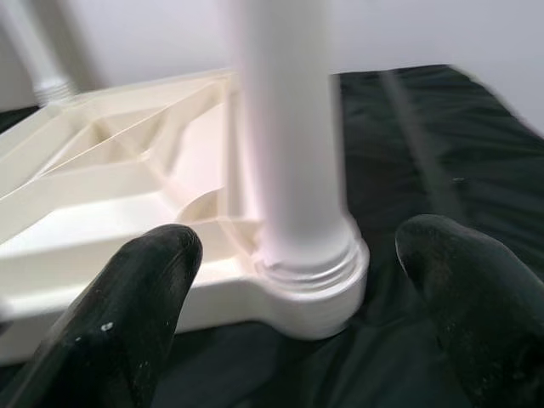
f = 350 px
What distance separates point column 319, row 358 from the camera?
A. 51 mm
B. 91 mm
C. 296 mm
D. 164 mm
D

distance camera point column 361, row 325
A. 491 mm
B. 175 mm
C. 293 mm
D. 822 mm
B

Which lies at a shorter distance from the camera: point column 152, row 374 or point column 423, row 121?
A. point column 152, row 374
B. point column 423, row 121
A

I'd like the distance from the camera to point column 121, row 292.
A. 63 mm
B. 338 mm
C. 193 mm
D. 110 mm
A

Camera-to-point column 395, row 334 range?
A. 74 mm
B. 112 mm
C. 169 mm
C

